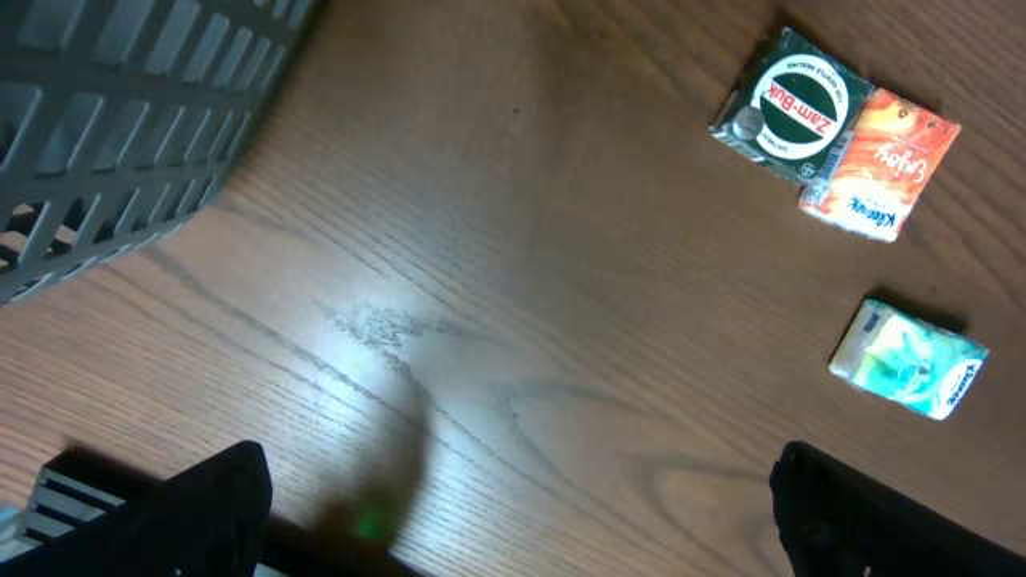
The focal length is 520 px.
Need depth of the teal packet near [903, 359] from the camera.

32 cm.

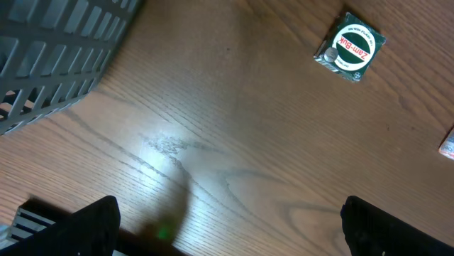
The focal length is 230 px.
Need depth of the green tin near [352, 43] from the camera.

29 cm.

